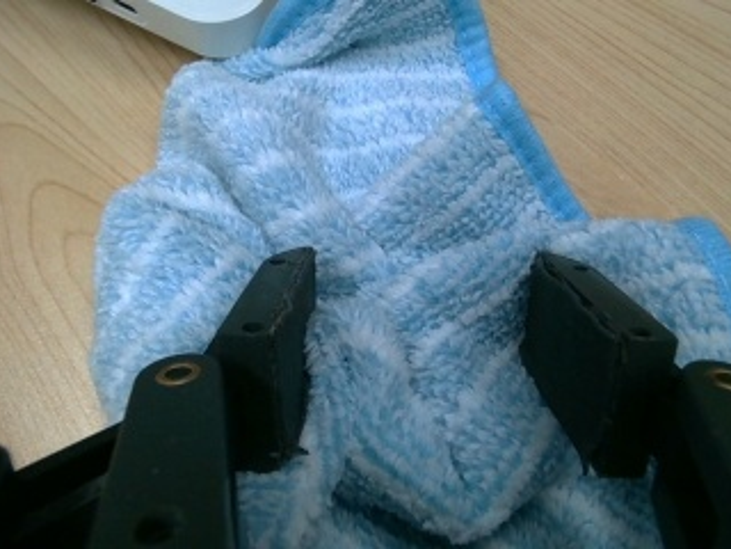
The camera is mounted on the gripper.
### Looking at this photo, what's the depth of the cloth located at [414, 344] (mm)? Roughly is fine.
95 mm

